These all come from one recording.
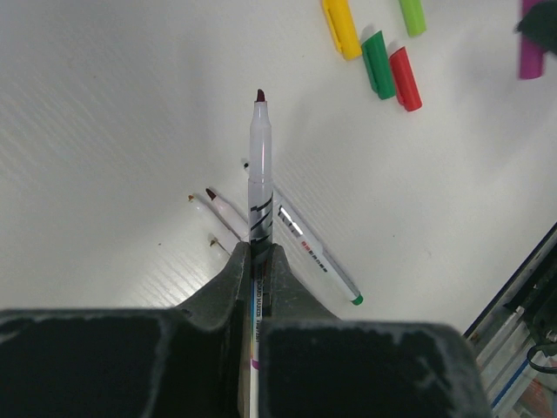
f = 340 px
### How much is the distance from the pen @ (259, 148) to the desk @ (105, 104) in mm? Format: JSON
{"value_mm": 98}

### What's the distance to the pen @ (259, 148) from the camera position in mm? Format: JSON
{"value_mm": 124}

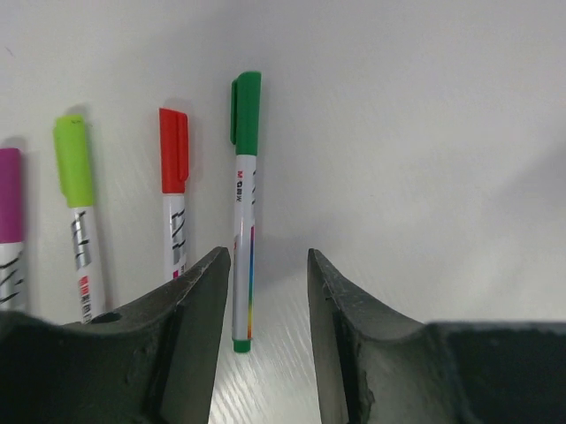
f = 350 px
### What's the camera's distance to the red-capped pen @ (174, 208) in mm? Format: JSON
{"value_mm": 166}

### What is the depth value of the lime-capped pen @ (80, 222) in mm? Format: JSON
{"value_mm": 156}

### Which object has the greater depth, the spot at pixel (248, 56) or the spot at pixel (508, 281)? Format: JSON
{"value": "spot at pixel (508, 281)"}

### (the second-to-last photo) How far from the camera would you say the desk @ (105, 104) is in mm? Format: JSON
{"value_mm": 170}

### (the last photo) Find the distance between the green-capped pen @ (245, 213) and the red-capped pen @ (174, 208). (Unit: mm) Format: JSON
{"value_mm": 35}

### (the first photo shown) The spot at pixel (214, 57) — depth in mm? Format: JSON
{"value_mm": 187}

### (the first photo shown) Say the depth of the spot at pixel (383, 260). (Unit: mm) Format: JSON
{"value_mm": 256}

